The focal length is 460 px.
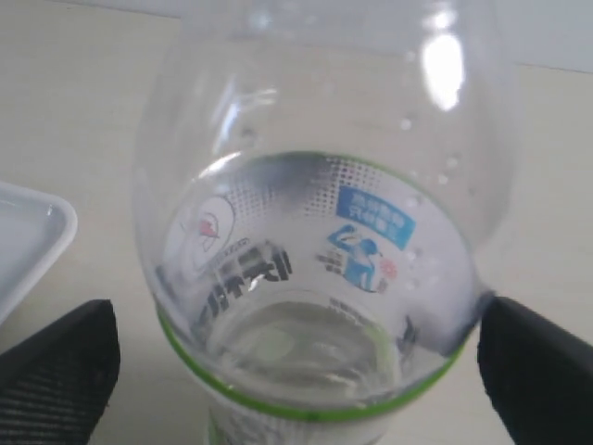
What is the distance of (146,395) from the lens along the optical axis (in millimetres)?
218

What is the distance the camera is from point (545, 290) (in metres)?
0.27

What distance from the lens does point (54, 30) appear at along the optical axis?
1.552 ft

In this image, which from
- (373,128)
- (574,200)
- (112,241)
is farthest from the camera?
(373,128)

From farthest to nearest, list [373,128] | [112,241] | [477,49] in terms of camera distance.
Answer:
[477,49], [373,128], [112,241]

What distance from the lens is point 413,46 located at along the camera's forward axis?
0.43m

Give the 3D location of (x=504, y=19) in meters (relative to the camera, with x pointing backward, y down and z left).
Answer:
(-0.434, -0.174, -0.197)

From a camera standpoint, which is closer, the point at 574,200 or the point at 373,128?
the point at 574,200

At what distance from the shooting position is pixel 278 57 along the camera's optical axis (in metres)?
0.42

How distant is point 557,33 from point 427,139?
188 mm

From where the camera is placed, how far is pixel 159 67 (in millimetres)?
427

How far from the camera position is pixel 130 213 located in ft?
0.98

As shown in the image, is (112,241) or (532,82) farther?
(532,82)

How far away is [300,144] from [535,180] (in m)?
0.17

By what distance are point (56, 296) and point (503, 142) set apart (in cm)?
33.6

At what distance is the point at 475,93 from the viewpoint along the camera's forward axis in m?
0.41

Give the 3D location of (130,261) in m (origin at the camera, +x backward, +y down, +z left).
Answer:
(-0.270, 0.034, 0.097)

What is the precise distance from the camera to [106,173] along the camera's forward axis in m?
0.32

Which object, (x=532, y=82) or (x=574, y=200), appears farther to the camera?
(x=532, y=82)

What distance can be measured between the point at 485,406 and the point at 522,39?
0.36 metres

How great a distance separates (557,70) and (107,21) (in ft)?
1.52

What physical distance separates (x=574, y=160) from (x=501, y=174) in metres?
0.07

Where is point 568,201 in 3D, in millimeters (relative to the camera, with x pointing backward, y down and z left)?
(-324, -2, -192)
